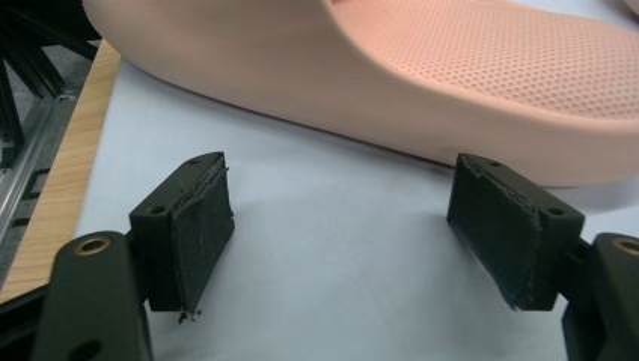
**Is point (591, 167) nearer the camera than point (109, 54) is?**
yes

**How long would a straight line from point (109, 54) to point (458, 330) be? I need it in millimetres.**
234 mm

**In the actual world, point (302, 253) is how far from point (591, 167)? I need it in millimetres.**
98 mm

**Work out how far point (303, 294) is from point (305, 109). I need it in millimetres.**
64 mm

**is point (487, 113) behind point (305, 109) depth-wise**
no

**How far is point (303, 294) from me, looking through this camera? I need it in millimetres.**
95 mm

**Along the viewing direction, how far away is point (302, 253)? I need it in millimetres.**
103 mm

